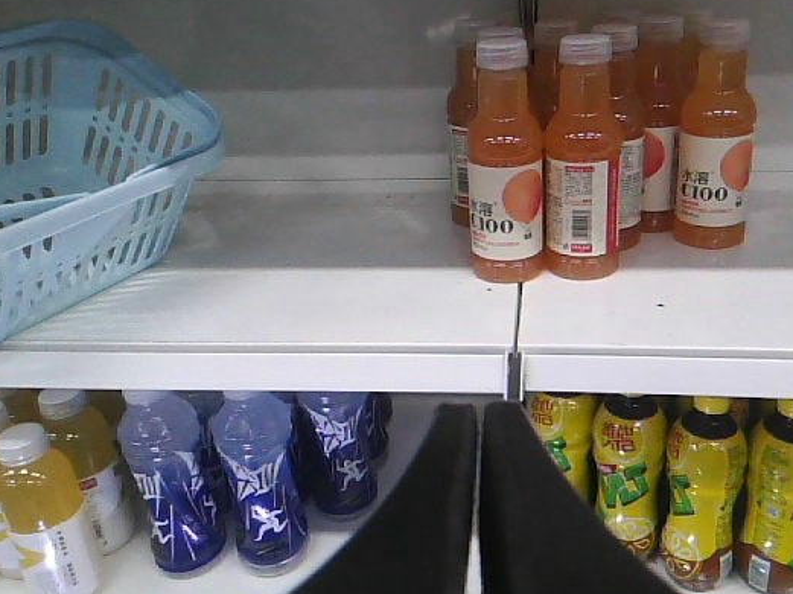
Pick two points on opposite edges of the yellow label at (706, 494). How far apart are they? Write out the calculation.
True span ≈ 5.6 cm
Endpoints: (670, 490), (736, 498)
Span in the image = √((736 - 670)² + (498 - 490)²) = 66 px
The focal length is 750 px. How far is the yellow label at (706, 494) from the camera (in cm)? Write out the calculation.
Distance from the camera = focal length × true span / span in the image = 750 × 5.6 / 66 = 63.6 cm
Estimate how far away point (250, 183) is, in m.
0.874
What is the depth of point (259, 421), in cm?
68.6
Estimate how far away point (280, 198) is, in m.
0.857
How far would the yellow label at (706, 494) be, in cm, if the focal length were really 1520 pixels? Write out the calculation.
Distance from the camera = focal length × true span / span in the image = 1520 × 5.6 / 66 = 129.0 cm
